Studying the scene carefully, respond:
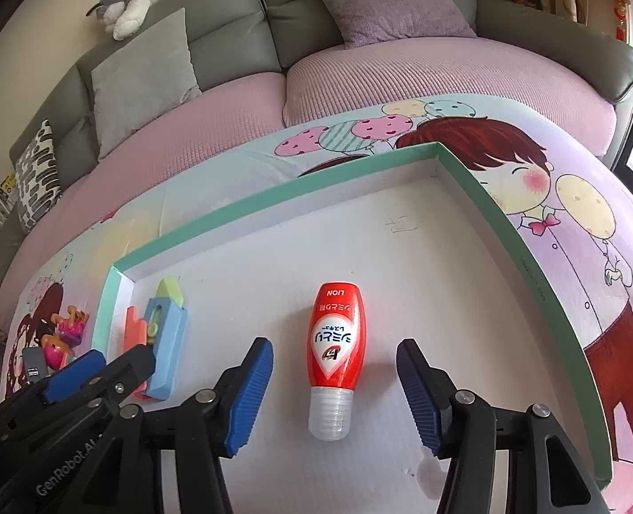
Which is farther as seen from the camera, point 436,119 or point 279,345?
point 436,119

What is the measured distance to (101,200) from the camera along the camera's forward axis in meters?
0.42

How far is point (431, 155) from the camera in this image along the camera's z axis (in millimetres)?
175

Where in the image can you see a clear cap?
(331, 414)

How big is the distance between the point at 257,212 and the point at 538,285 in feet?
0.60

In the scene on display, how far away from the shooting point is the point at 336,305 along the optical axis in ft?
0.43

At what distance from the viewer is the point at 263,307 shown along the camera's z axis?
16.5 cm

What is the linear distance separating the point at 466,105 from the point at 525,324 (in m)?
0.26

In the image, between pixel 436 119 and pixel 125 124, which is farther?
pixel 125 124

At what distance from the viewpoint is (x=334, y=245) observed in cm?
17.7

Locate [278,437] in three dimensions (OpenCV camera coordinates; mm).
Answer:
(-20, 91, 117)

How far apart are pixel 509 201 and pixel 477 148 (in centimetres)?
6.8

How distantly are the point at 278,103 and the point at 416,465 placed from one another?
57.8cm

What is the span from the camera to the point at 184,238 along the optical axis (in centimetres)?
19.8

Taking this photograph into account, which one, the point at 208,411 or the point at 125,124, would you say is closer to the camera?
the point at 208,411

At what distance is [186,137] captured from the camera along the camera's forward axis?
0.43m

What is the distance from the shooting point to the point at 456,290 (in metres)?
0.14

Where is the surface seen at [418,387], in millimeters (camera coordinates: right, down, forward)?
(36, 46, 84)
